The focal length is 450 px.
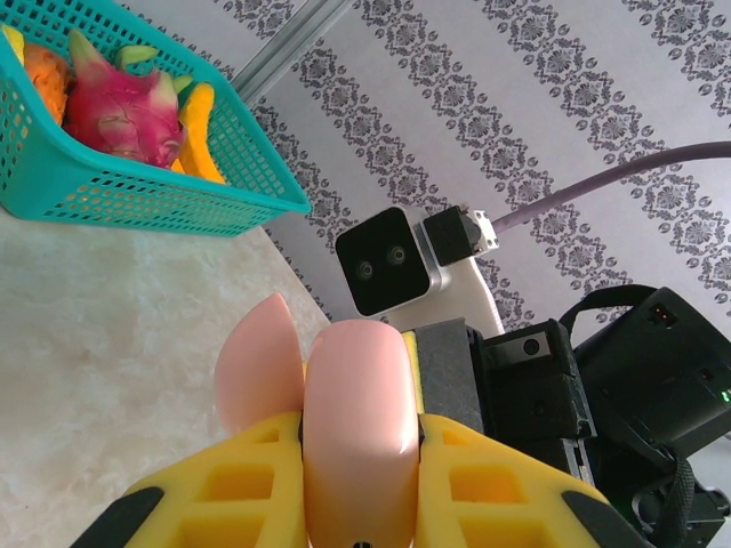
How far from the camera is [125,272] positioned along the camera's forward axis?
1.309 feet

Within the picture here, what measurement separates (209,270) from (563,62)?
544 millimetres

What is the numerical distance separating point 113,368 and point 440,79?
0.578 metres

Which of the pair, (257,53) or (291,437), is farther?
(257,53)

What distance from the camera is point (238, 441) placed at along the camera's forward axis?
78 mm

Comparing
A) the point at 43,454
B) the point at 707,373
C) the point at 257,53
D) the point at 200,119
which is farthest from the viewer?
the point at 257,53

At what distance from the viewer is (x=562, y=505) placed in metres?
0.060

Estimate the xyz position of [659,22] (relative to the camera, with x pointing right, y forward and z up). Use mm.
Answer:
(388, 572, 329)

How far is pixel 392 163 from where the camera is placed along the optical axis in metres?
0.701

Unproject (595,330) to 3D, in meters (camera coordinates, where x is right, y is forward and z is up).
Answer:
(0.342, 0.642, -0.076)

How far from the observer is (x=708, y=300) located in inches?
23.41

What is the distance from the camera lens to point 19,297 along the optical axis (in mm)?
305

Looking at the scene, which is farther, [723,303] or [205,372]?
[723,303]

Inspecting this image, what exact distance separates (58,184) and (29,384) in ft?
0.451

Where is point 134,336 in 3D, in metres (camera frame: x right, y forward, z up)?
(-0.181, 0.362, -0.047)

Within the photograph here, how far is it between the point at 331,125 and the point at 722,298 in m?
0.607

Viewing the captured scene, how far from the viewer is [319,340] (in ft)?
0.280

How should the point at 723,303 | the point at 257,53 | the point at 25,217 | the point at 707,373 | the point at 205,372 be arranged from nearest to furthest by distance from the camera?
the point at 707,373
the point at 25,217
the point at 205,372
the point at 723,303
the point at 257,53

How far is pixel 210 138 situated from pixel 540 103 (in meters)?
0.462

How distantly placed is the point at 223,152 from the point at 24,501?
0.470m

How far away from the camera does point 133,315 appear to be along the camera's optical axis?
375mm

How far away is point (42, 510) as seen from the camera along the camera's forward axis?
240 millimetres
